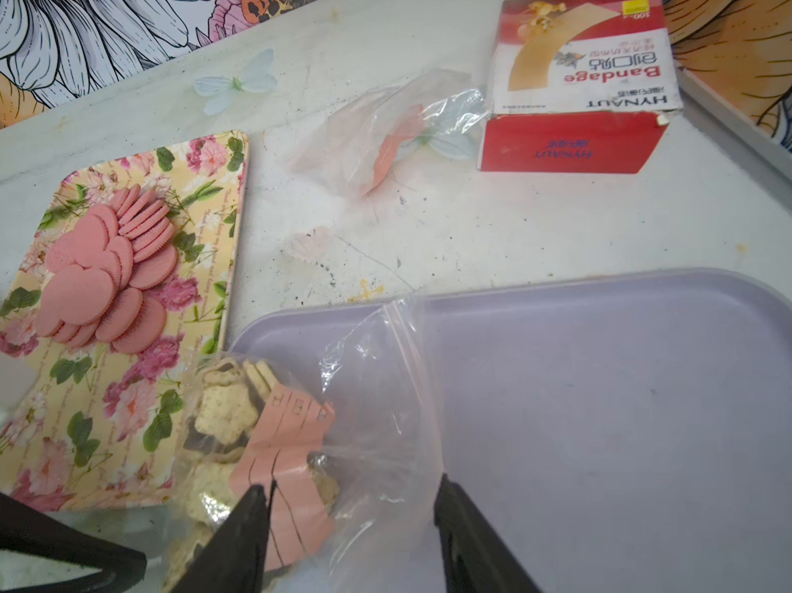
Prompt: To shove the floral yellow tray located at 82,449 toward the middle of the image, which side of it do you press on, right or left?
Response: left

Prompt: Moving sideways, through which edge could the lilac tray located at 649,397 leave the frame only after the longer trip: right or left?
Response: left

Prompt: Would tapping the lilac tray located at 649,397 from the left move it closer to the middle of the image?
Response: no

